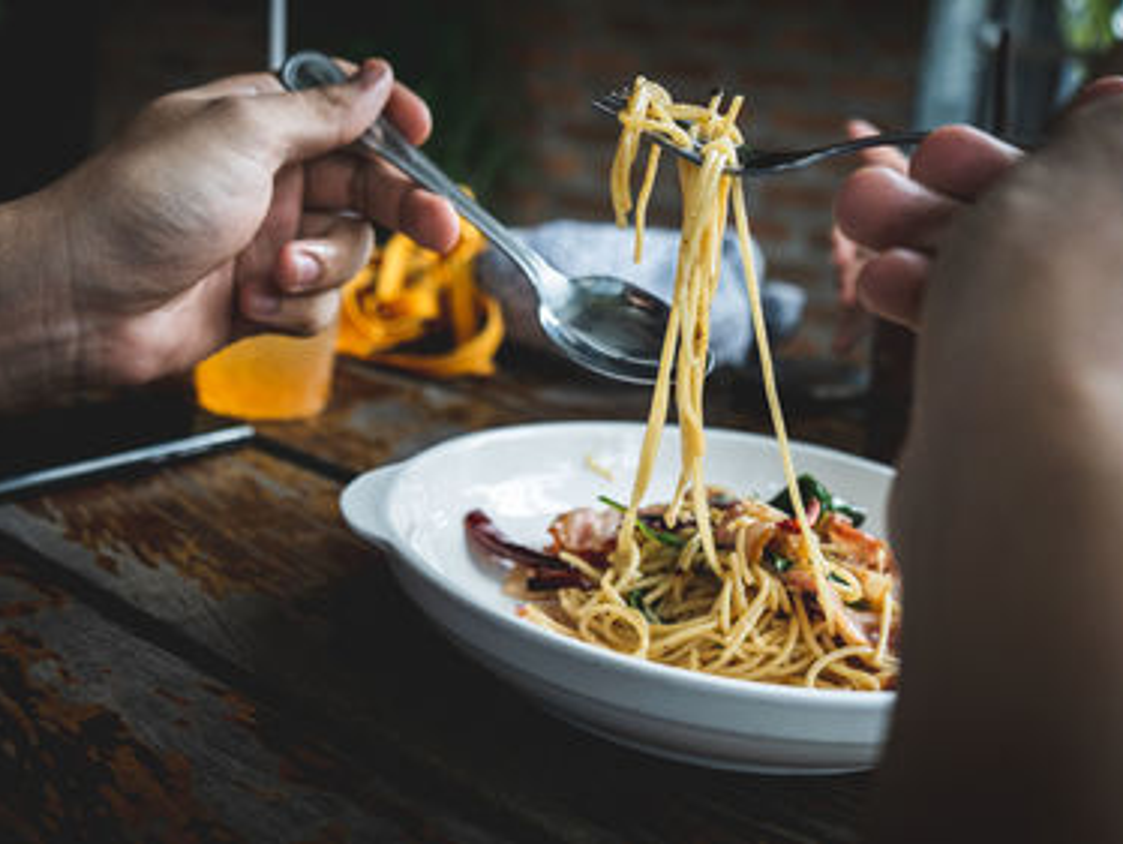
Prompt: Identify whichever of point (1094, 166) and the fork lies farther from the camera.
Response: The fork is the farther one.

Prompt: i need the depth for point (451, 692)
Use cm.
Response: Estimated at 45.9 centimetres.

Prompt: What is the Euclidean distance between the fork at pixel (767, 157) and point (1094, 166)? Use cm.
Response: About 17.9 centimetres, straight-line.

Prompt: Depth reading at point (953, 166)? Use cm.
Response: I'd say 41.5 centimetres.

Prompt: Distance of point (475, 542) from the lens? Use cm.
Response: The camera is 55.4 centimetres from point (475, 542).

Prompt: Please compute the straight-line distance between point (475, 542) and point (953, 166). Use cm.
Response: Roughly 24.2 centimetres.

